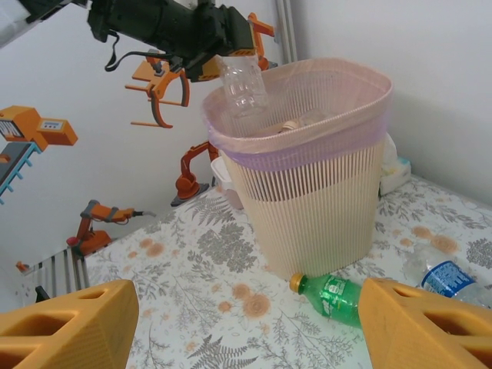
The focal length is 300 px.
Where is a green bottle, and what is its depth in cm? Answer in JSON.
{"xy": [330, 296], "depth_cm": 43.1}
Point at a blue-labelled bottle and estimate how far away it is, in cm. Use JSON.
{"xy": [442, 273], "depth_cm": 42.1}
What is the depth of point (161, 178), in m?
0.816
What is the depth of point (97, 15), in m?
0.307
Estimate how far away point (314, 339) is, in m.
0.444
